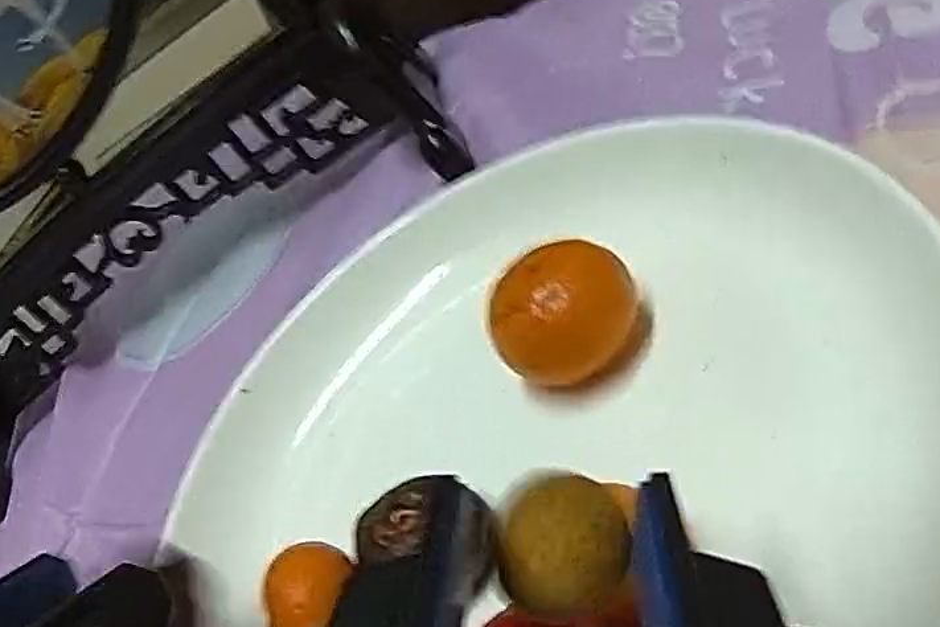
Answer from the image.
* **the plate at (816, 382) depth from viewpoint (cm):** 20.4
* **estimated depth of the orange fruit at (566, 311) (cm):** 22.8
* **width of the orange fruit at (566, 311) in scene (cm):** 4.4
